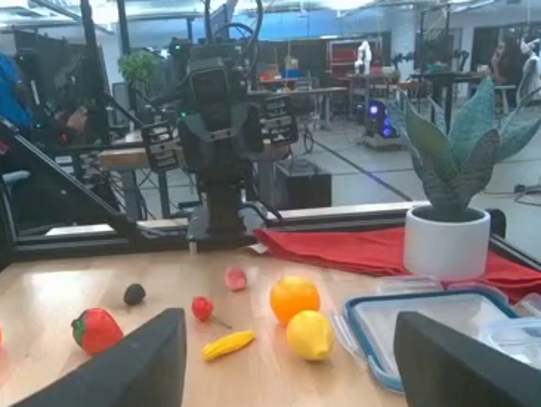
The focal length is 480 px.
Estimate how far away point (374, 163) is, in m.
4.08
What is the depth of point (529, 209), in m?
3.54
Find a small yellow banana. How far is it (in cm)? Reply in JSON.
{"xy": [238, 339], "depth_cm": 47.3}
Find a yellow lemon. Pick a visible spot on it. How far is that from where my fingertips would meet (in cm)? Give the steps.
Where the fingertips would meet: at (292, 347), depth ≈ 10.9 cm
Yellow lemon: at (311, 335), depth ≈ 42.9 cm
Ahead = object depth − fingertip depth = 42.9 − 10.9 = 32.0 cm
Right of the fingertips ≈ 4.8 cm
Down from the fingertips ≈ 4.4 cm
Straight-line distance = √(ahead² + right² + down²) = √(32.0² + 4.8² + 4.4²) = 32.7 cm
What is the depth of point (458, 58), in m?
4.17
